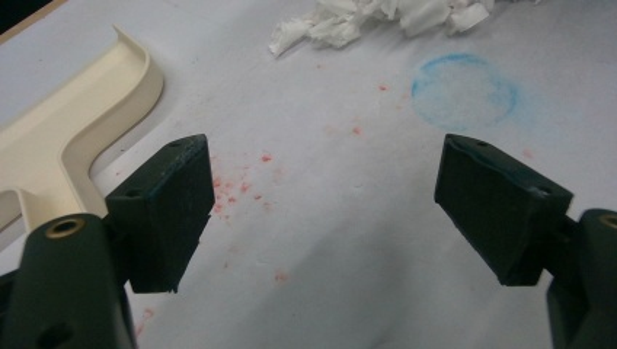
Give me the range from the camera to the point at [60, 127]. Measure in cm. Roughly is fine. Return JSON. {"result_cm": 21}
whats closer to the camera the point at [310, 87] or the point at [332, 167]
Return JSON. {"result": "point at [332, 167]"}
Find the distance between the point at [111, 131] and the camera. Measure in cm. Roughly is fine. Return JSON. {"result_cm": 18}
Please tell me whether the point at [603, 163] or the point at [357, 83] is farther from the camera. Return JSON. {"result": "point at [357, 83]"}
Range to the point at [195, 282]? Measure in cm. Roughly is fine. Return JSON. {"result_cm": 13}
